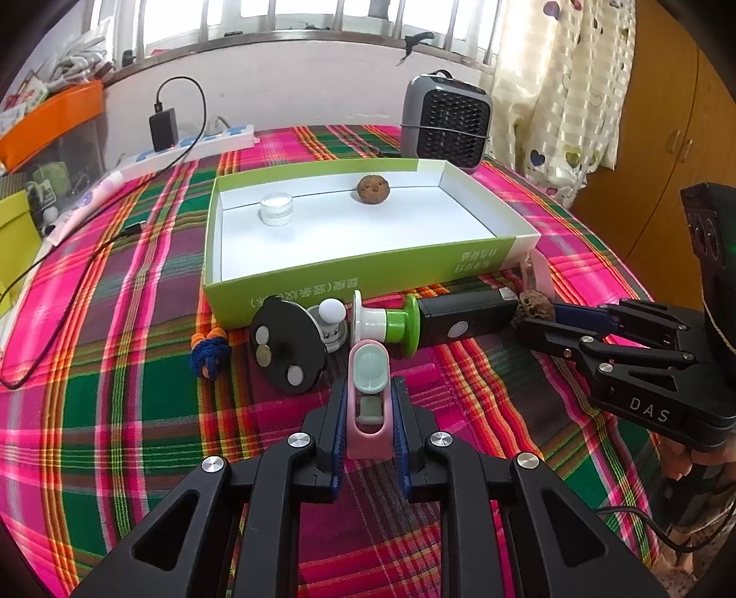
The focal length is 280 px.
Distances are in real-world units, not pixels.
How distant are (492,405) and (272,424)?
0.367ft

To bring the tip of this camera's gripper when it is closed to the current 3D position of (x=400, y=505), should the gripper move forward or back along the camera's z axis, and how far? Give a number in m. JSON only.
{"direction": "back", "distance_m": 0.031}

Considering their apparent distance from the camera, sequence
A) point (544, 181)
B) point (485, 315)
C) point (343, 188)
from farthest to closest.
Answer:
point (544, 181), point (343, 188), point (485, 315)

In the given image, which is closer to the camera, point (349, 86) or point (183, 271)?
point (183, 271)

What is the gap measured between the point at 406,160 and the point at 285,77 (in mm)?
413

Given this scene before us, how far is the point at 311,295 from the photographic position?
151mm

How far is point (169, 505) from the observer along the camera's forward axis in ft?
0.144

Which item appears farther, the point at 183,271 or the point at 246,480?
the point at 183,271

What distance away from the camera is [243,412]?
120mm

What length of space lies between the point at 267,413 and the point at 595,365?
15.6cm

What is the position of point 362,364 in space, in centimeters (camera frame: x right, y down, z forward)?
(-0.2, 2.1, 11.5)

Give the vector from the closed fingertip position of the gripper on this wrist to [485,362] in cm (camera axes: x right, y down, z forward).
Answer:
(6.8, -0.6, 2.2)

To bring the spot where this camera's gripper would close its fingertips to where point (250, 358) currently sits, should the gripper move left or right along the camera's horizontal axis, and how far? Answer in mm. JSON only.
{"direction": "left", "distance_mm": 62}

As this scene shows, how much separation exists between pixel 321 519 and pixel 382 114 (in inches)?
28.03

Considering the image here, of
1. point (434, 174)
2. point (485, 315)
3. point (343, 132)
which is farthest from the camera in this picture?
point (343, 132)

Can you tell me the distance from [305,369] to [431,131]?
0.307 meters

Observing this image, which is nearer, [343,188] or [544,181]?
[343,188]

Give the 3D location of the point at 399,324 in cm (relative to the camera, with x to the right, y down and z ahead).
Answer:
(1.5, 0.6, 13.3)

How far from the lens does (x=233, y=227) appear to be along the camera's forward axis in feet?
0.683

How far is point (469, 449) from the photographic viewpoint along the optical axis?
71mm

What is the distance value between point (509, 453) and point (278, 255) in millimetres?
190

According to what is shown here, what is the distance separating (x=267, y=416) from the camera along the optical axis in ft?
0.394

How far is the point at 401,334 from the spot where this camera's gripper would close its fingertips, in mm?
29

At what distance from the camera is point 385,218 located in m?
0.237

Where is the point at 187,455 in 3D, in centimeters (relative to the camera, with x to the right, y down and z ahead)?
(-8.4, 6.7, 10.1)

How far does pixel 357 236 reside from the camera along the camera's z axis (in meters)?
0.215

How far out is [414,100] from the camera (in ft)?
0.850
